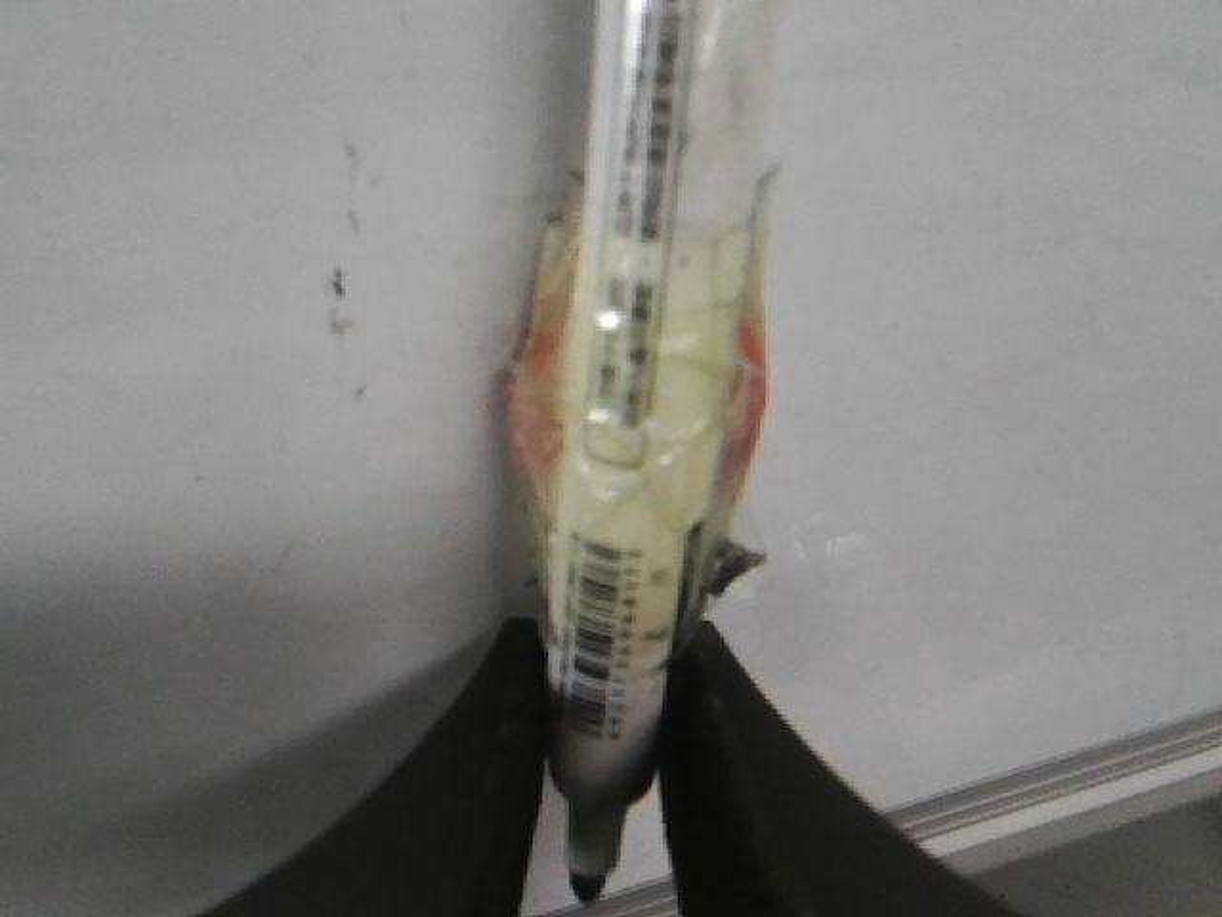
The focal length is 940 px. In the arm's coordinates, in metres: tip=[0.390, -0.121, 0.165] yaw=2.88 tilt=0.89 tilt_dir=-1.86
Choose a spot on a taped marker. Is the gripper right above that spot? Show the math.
Taped marker: pixel (621, 497)
Spot straight below the gripper: (608, 688)
Error right in the image ≈ -0.002 m
Error up in the image ≈ 0.007 m
Image right, in the arm's axes = (cos(yaw), sin(yaw)) = (cos(2.88), sin(2.88)) = (-0.966, 0.259)
Image up, in the arm's axes = (-sin(yaw), cos(yaw)) = (-0.259, -0.966)
Move = error right × image right + error up × image up = -0.002 × (-0.966, 0.259) + 0.007 × (-0.259, -0.966) = (0.000, -0.007) m
Goal = tip + move = (0.390, -0.121) + (0.000, -0.007) = (0.390, -0.128) m
Distance to move = √(0.000² + (-0.007)²) = 0.007 m
Lined up (within 0.02 m)? 0.007 < 0.02, so yes
